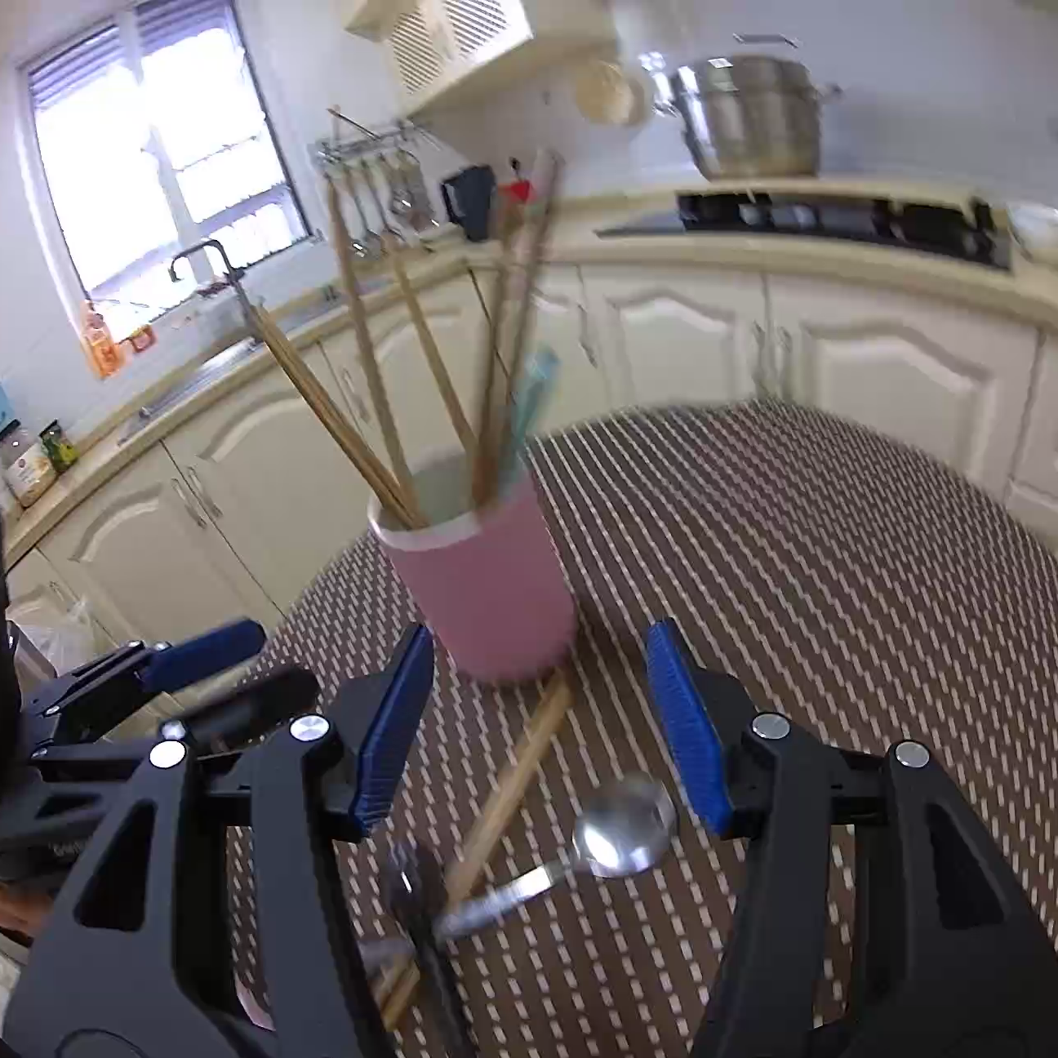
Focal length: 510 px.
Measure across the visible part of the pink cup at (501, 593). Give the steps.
Physical size ≈ 13.1 cm
Endpoints: (429, 463), (546, 672)
Size in pixels = √((546 - 429)² + (672 - 463)²) = 240 px
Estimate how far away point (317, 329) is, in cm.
100.2
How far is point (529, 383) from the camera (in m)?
0.18
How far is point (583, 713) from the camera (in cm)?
23.9
